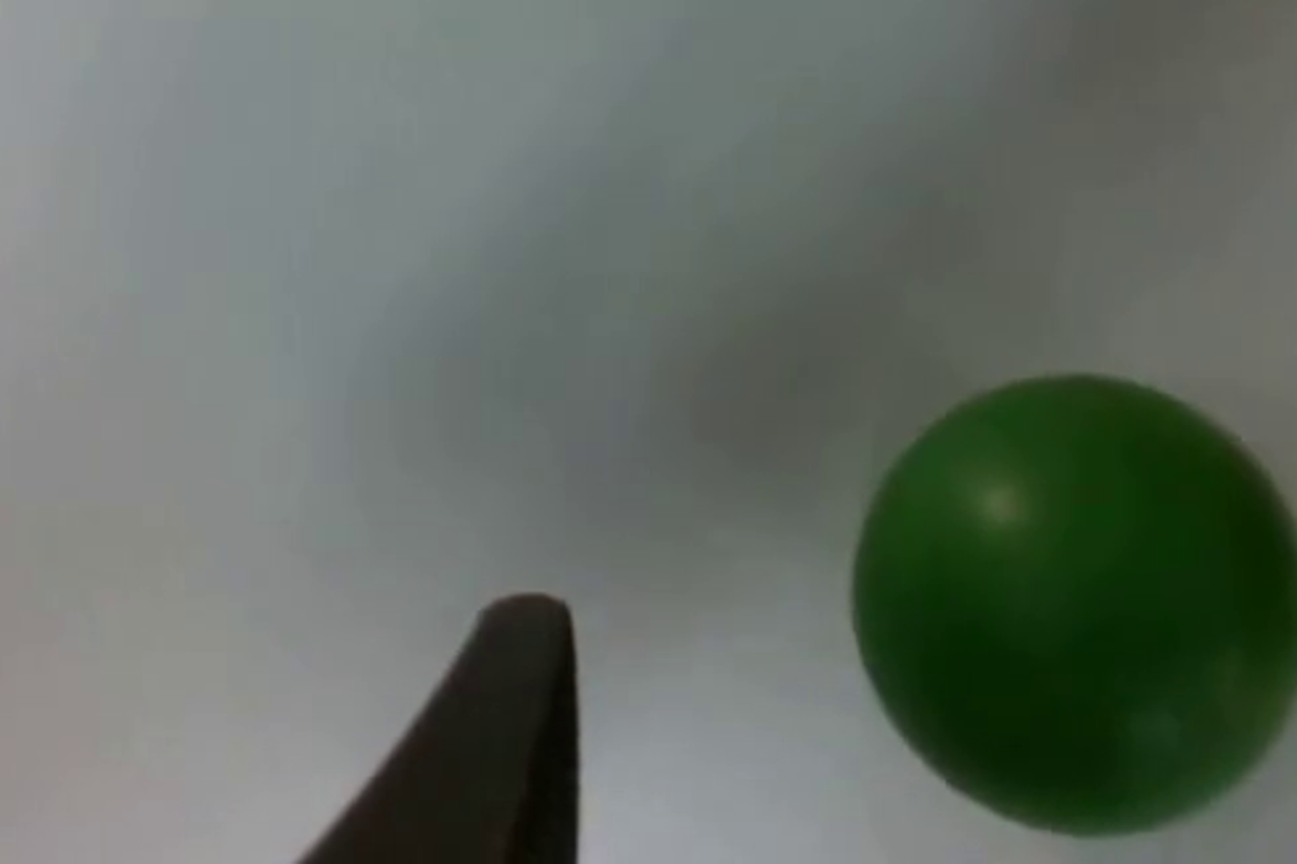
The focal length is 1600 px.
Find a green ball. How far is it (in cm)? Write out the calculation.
Pixel: (1086, 598)
Edges: (927, 761), (1239, 449)
Size in the image = √((1239 - 927)² + (761 - 449)²) = 441 px
Physical size ≈ 4.3 cm
Distance = focal length · physical size / size in the image = 1600 · 4.3 / 441 = 15.6 cm
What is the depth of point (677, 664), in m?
0.18
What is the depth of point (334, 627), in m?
0.18
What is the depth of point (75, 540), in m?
0.18
